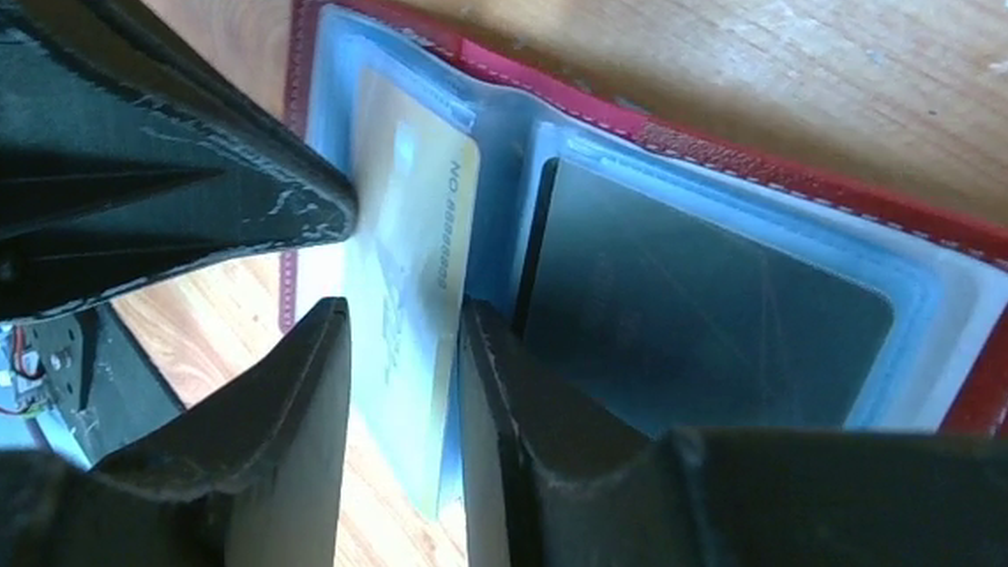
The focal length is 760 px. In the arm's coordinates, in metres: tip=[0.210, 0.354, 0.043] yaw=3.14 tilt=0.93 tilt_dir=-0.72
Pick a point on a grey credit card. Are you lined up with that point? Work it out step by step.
Grey credit card: at (707, 332)
Going straight down, the gripper lands at: (410, 299)
Gap right in the picture: about 0.059 m
Gap up in the picture: about 0.011 m, after correcting for the viewing angle (in raw pixels, the point is below the landing spot)
Picture right, in the arm's axes = (cos(yaw), sin(yaw)) = (cos(3.14), sin(3.14)) = (-1.000, 0.002)
Picture up, in the arm's axes = (-sin(yaw), cos(yaw)) = (-0.002, -1.000)
Move = gap right * picture right + gap up * picture up = 0.059 * (-1.000, 0.002) + 0.011 * (-0.002, -1.000) = (-0.059, -0.011) m
New position = tip + move = (0.210, 0.354) + (-0.059, -0.011) = (0.151, 0.343) m
Distance to move = sqrt((-0.059)^2 + (-0.011)^2) = 0.060 m
Lined up (within 0.02 m)? 0.060 >= 0.02, so no
